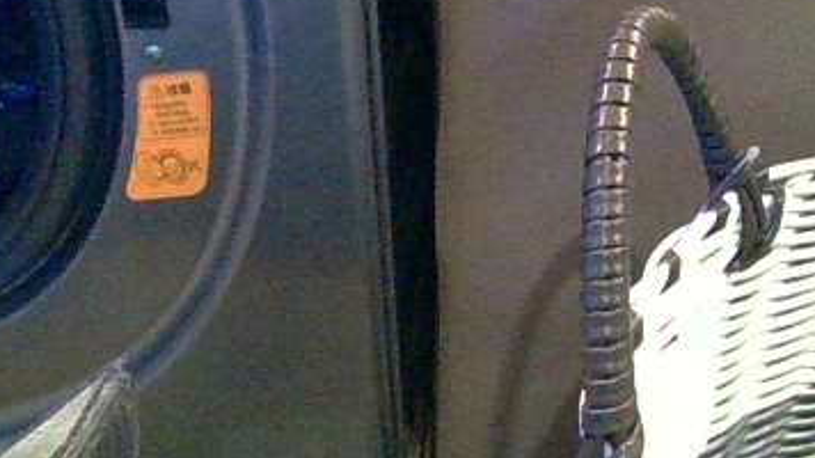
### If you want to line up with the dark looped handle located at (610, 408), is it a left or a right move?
Right.

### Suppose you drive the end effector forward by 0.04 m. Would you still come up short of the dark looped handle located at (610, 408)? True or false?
True.

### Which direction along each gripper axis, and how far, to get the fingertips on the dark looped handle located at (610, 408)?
0.034 m to the right, 0.073 m down and 0.071 m forward.

